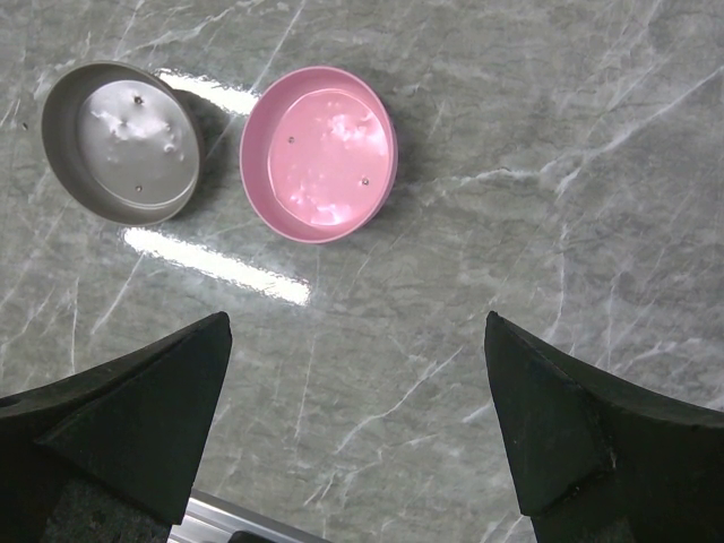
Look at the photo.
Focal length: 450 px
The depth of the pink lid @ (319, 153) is 0.310 m.
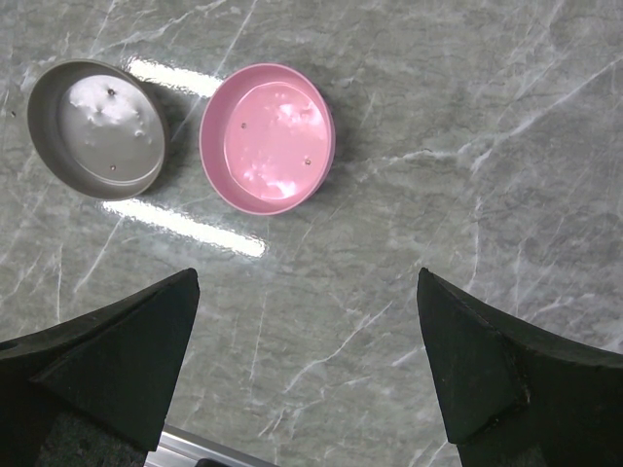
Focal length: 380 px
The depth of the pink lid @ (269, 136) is 0.310 m.
